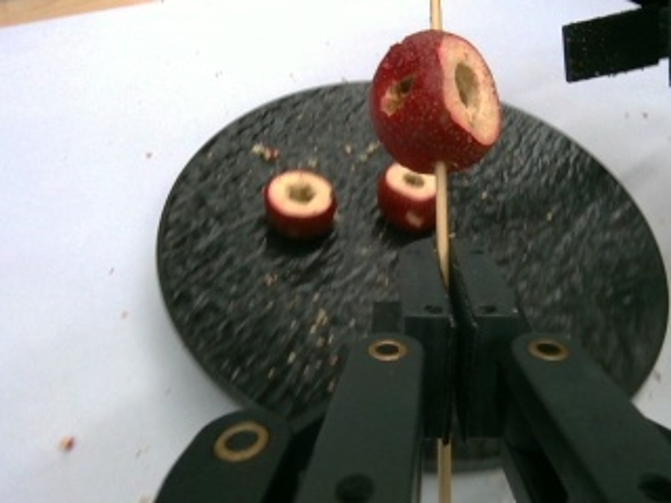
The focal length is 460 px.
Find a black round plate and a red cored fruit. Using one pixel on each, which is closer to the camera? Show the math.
Black round plate: pixel (271, 298), depth ≈ 16.9 cm
Red cored fruit: pixel (435, 112), depth ≈ 8.0 cm
Depths: 8.0 < 16.9
Closer: red cored fruit
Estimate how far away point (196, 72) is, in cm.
28.7
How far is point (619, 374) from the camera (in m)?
0.16
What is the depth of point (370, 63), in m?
0.32
